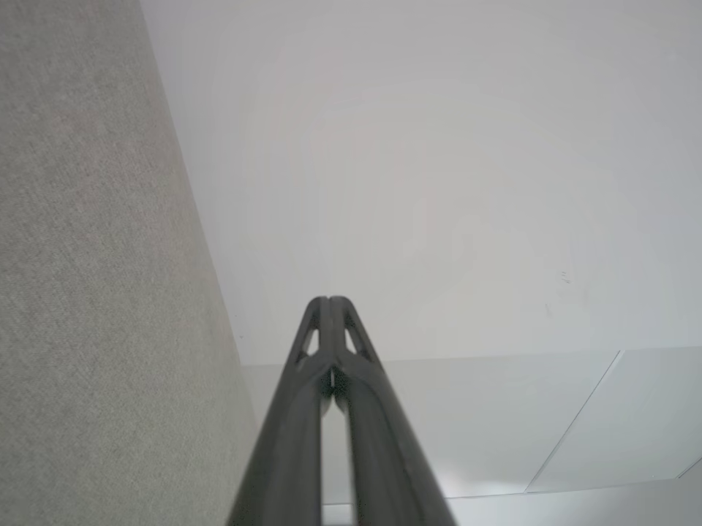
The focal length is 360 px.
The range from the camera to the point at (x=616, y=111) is 46.2 centimeters.
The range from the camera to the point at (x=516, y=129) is 47.5 centimeters.
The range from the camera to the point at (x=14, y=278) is 15.1 centimeters.
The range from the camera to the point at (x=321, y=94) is 44.4 centimeters.
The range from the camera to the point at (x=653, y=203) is 54.6 centimeters.
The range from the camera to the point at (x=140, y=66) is 27.7 centimeters.
